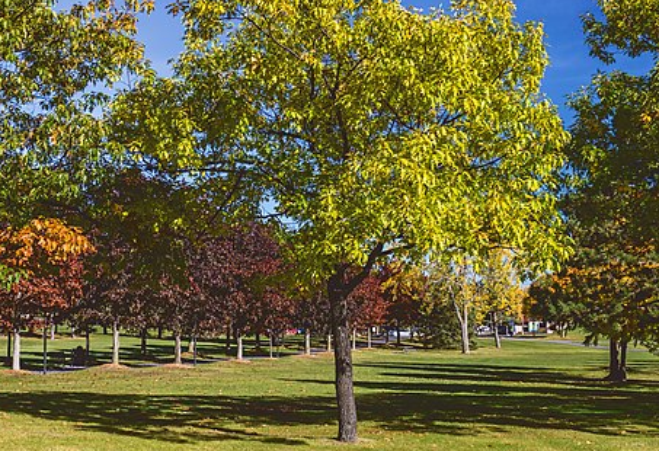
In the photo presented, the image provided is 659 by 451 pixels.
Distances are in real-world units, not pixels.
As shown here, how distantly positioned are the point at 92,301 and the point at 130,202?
90.5ft

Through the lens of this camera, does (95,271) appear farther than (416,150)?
Yes

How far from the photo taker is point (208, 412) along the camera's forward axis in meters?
23.6

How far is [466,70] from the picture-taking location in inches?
625

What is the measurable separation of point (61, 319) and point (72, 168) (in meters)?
28.9

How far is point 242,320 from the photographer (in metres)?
53.4

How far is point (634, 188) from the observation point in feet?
66.1

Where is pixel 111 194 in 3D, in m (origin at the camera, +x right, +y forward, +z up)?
(-4.65, 18.18, 0.67)

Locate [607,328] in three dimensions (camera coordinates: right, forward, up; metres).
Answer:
(10.28, 32.73, -3.78)

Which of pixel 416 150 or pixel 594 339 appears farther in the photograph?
pixel 594 339

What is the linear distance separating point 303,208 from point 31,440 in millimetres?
7273

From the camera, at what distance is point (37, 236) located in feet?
53.9

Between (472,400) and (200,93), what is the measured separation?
52.5 feet

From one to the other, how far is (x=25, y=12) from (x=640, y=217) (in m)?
14.5

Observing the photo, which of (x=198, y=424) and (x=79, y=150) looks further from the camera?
(x=198, y=424)

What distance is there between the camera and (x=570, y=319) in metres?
36.1

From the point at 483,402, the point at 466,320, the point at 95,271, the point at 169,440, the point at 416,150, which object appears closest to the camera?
the point at 416,150

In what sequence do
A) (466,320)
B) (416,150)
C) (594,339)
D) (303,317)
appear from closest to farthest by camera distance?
(416,150)
(594,339)
(303,317)
(466,320)

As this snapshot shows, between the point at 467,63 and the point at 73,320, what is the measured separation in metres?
34.1

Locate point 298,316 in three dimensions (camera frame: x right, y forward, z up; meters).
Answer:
(-2.09, 58.81, -6.13)

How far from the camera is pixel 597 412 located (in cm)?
2563

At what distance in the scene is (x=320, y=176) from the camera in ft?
53.5

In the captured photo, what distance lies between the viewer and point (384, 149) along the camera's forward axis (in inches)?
597
